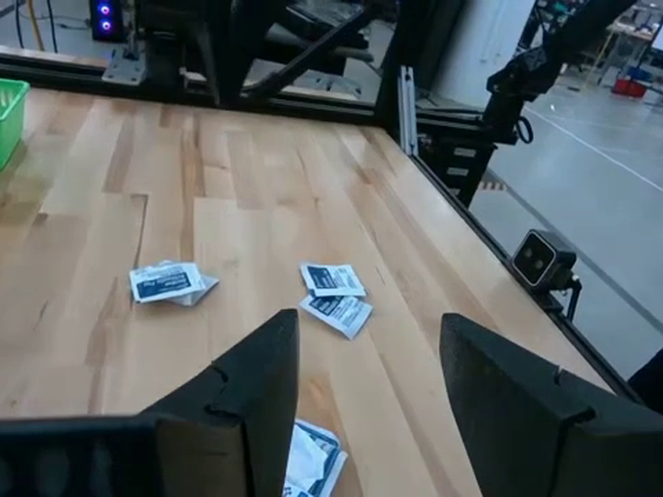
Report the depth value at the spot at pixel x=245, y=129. 26.1 inches
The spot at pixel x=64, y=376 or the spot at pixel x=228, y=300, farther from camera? the spot at pixel x=228, y=300
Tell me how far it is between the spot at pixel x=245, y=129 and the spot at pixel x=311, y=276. 13.4 inches
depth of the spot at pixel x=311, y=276 16.2 inches
